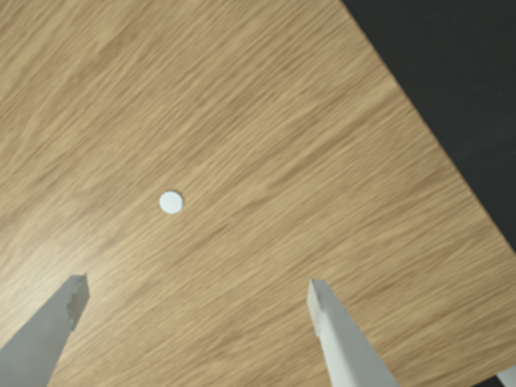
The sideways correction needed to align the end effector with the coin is 0.036m to the left.
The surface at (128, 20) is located 0.231m from the end effector's fingertips.
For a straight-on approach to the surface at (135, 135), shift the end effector 0.065m to the left and 0.022m up.
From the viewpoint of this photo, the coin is 0.362m away.
